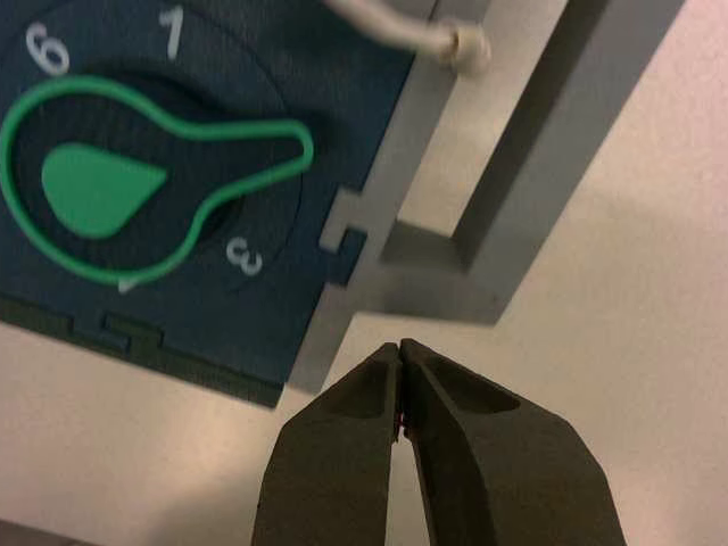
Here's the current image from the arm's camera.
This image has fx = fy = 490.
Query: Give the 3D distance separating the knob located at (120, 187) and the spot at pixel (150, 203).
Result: 0.6 cm
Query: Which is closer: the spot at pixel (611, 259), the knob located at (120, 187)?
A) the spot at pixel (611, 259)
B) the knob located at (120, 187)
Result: B) the knob located at (120, 187)
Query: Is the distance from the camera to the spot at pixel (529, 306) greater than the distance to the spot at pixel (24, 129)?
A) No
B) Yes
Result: B) Yes
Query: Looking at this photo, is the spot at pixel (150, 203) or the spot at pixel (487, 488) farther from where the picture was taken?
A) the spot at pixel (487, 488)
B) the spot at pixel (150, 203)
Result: B) the spot at pixel (150, 203)
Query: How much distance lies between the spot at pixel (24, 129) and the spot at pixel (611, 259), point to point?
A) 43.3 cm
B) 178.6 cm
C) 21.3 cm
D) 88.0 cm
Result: C) 21.3 cm
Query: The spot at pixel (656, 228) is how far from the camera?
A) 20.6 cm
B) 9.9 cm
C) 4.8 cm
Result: A) 20.6 cm
